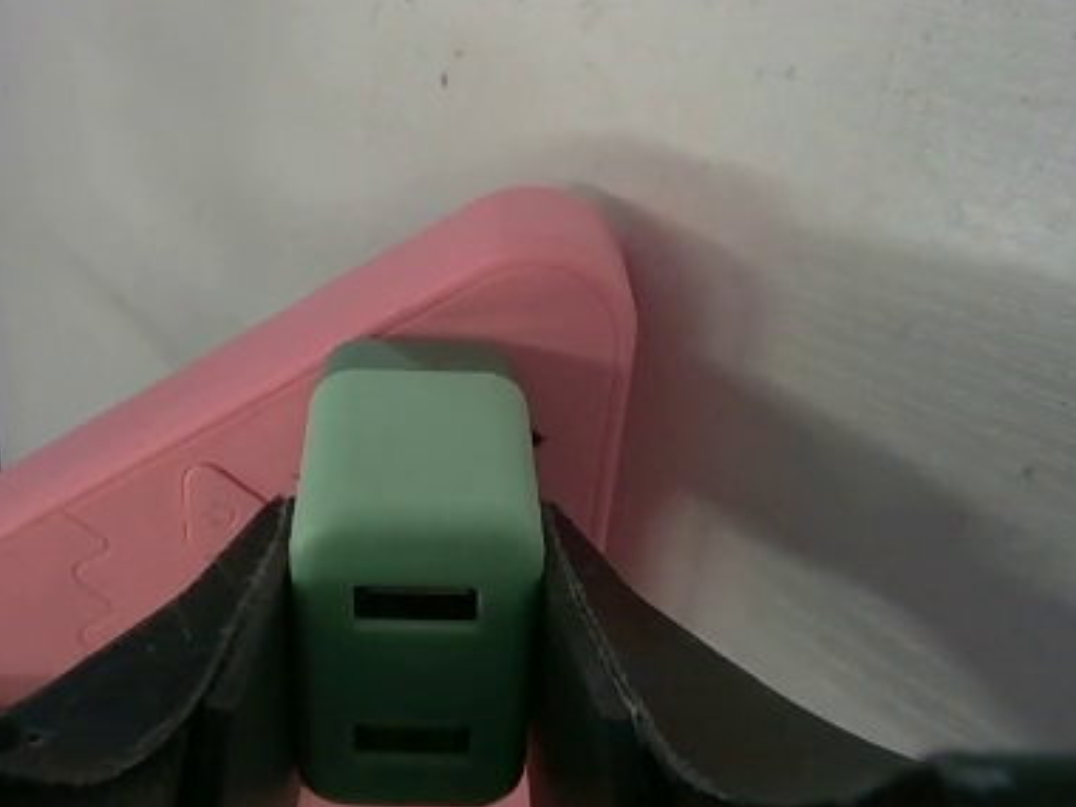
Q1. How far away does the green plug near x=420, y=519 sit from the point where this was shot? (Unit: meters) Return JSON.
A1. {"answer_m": 0.114}

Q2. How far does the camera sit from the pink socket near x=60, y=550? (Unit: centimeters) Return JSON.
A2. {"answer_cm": 17.0}

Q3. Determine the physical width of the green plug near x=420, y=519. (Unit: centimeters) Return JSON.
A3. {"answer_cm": 2.5}

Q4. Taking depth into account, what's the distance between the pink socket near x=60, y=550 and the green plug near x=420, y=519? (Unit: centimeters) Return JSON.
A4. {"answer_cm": 8.0}

